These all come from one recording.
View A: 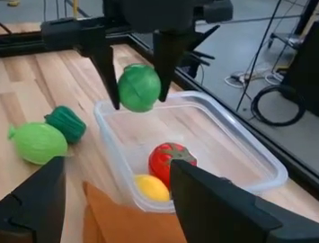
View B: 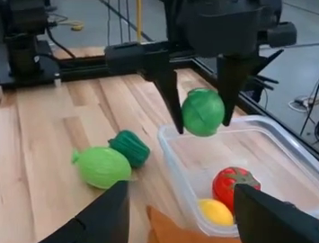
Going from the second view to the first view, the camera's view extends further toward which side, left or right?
right
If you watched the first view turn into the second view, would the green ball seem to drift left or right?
right
